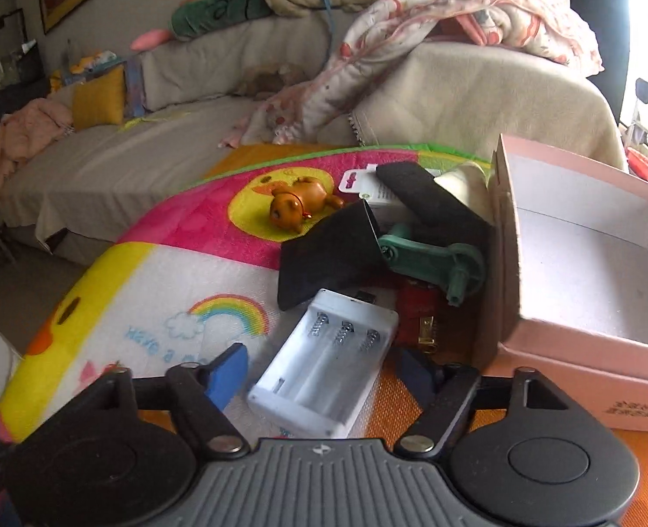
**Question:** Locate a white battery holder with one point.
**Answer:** (324, 368)

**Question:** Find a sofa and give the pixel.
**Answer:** (122, 175)

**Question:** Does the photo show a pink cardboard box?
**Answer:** yep

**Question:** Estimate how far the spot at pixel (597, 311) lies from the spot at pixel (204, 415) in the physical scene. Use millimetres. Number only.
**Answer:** 237

